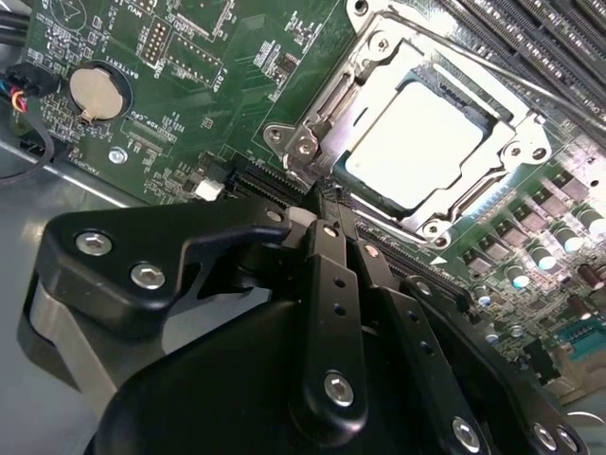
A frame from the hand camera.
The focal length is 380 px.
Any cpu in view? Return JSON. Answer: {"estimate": true}
